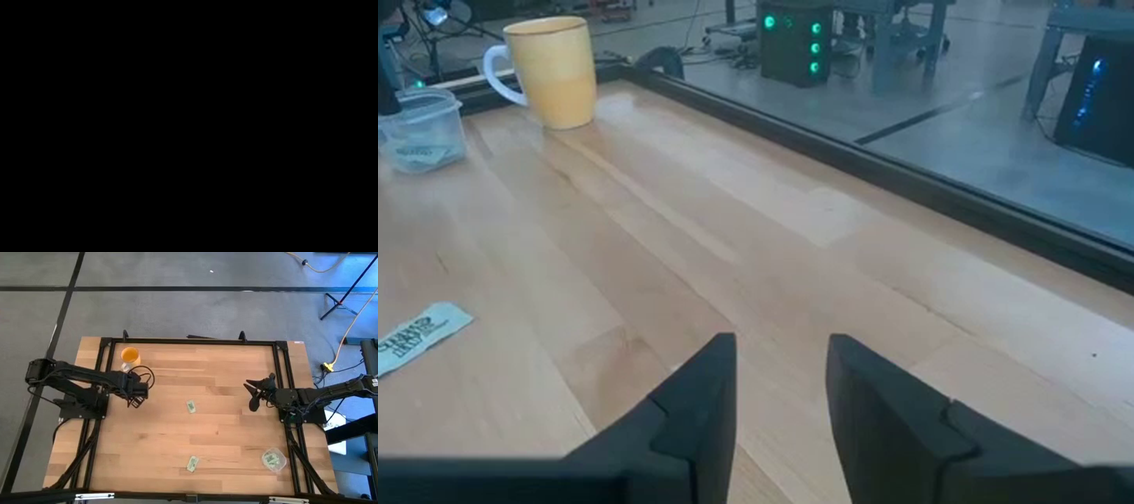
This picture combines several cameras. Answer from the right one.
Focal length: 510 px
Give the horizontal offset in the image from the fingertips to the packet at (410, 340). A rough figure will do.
0.20 m left
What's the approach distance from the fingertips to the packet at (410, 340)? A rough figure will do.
0.17 m
